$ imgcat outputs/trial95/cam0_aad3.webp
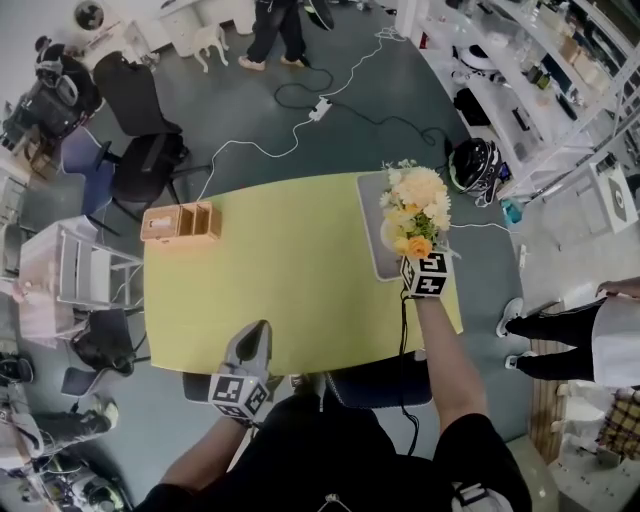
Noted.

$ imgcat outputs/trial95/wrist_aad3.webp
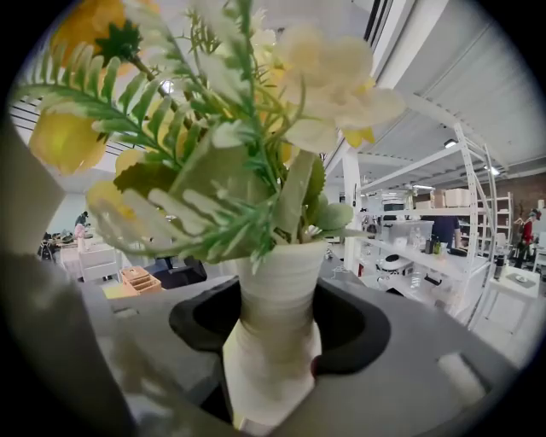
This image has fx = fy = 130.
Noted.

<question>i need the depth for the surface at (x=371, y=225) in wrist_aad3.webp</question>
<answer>approx. 1.74 metres</answer>
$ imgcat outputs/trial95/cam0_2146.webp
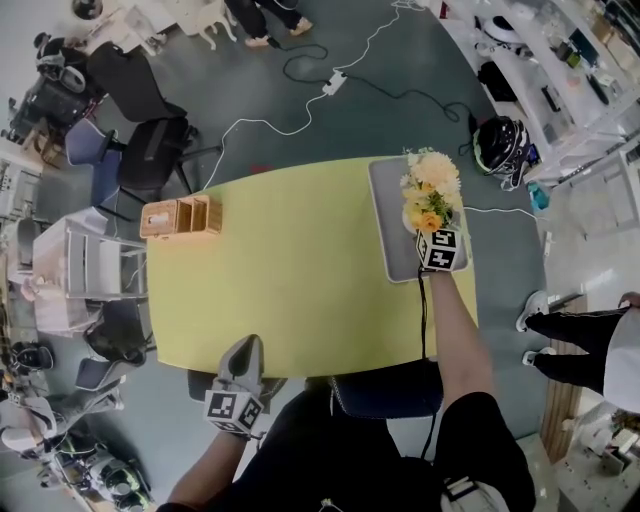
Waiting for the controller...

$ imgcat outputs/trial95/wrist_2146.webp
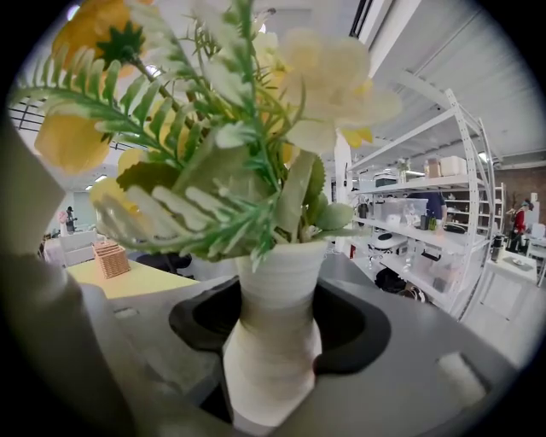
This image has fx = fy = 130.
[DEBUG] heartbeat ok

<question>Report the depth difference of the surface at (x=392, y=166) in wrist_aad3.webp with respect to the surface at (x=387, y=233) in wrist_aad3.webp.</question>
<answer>approx. 1.27 metres</answer>
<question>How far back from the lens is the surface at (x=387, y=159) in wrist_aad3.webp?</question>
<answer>approx. 2.58 metres</answer>
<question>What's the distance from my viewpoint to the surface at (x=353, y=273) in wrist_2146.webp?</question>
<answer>approx. 1.63 metres</answer>
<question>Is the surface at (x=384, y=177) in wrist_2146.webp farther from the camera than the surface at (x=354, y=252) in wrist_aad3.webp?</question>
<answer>no</answer>
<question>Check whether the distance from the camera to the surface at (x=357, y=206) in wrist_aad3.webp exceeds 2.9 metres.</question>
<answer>no</answer>
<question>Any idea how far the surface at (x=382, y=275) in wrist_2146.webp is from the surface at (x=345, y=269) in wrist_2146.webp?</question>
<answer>approx. 0.58 metres</answer>
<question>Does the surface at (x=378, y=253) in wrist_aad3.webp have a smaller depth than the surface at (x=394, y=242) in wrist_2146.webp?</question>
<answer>no</answer>
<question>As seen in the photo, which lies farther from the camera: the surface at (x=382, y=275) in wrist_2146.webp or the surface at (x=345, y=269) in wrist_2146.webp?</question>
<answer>the surface at (x=345, y=269) in wrist_2146.webp</answer>
